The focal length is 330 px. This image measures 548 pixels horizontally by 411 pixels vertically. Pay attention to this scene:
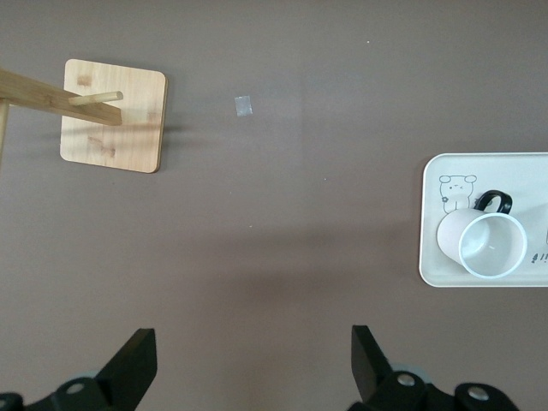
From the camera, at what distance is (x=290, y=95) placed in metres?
0.521

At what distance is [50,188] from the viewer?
21.77 inches

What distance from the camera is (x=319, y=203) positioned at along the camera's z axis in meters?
0.542

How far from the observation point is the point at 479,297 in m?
0.555

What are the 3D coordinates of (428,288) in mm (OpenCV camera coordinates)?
(255, 133, 555)

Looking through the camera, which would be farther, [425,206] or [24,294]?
[24,294]

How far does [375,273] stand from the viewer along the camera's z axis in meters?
0.554

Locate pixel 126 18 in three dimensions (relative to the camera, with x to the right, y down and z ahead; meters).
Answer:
(-0.235, -0.298, 0.514)

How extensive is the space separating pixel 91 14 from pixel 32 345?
57.4cm

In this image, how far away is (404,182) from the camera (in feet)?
1.752

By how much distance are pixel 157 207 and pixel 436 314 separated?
1.655 ft

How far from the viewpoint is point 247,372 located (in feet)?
1.918

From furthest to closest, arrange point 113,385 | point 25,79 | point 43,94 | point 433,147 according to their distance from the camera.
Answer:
point 433,147, point 43,94, point 25,79, point 113,385

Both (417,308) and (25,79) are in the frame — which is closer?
(25,79)

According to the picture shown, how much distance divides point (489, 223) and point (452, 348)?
22.4cm

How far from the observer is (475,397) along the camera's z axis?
93 mm

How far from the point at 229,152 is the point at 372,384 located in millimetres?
460

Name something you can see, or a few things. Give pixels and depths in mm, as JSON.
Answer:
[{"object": "tray", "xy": [428, 258], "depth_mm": 546}, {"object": "small pale scrap", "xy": [244, 104], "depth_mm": 526}, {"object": "cup", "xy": [485, 242], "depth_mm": 544}]
